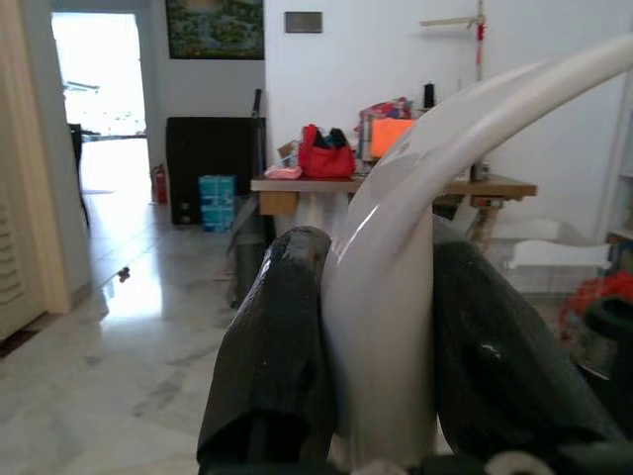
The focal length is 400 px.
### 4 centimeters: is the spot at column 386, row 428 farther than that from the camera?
yes

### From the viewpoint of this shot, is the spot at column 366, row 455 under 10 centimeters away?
yes

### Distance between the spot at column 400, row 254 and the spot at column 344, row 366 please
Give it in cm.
2.1 centimeters

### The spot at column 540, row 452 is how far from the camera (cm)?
8.9 centimeters

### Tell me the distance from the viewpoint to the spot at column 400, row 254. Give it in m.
0.063 meters

